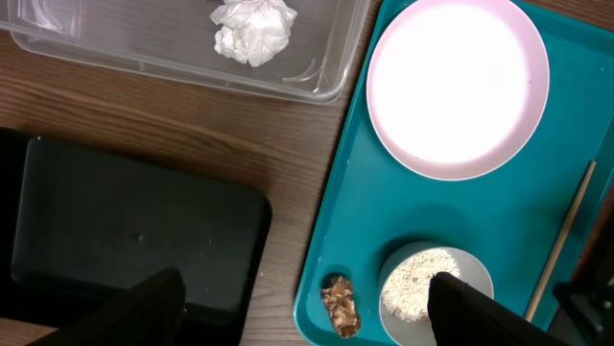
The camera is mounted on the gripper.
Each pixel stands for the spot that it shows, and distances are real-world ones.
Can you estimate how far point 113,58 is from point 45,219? 7.3 inches.
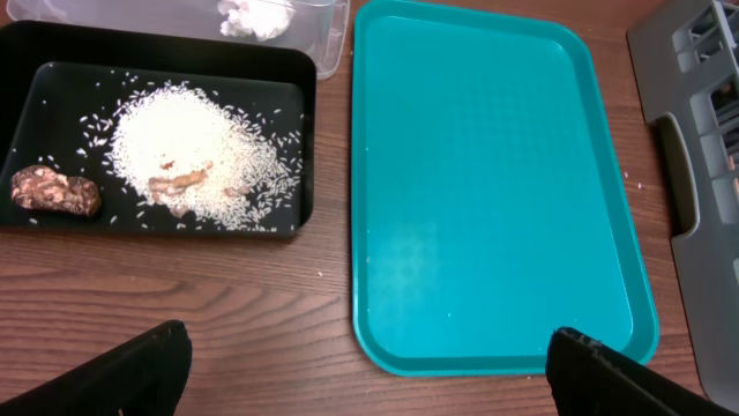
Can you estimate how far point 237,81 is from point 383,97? 6.0 inches.
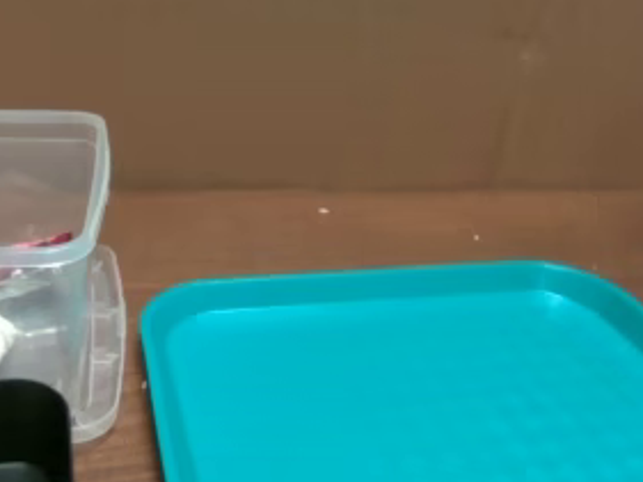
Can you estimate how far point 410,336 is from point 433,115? 10.0 inches.
